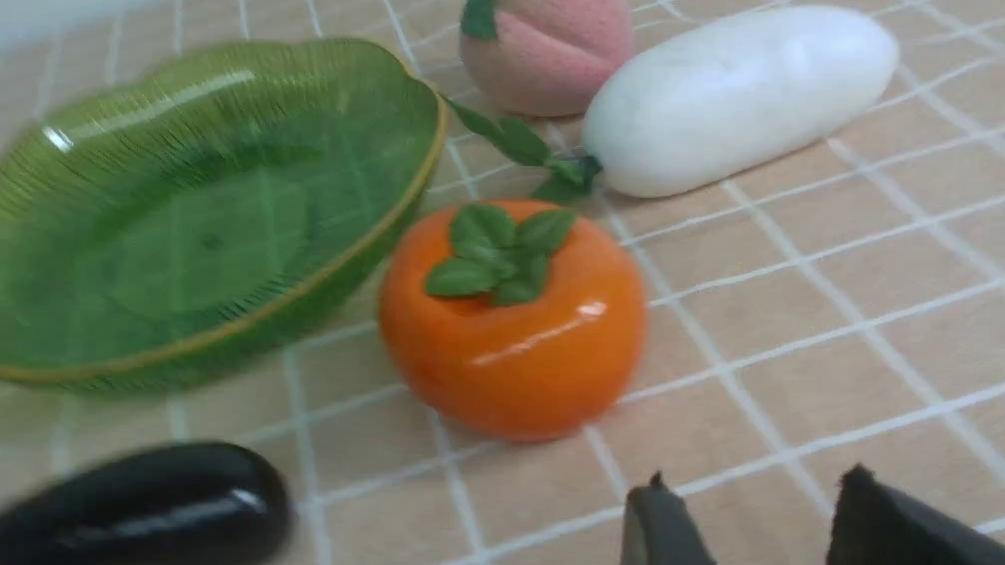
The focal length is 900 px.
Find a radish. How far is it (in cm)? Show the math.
Location: (758, 81)
Opposite edges: (587, 151), (887, 33)
Size in the image = √((887 − 587)² + (151 − 33)²) = 322 px
Actual size ≈ 12.4 cm
Depth = focal length × actual size ÷ size in the image = 900 × 12.4 ÷ 322 = 34.7 cm
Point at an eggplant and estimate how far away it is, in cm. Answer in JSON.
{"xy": [172, 519], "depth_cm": 27.7}
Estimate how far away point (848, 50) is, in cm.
34.8
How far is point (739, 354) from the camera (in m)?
0.30
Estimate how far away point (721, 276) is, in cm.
33.2
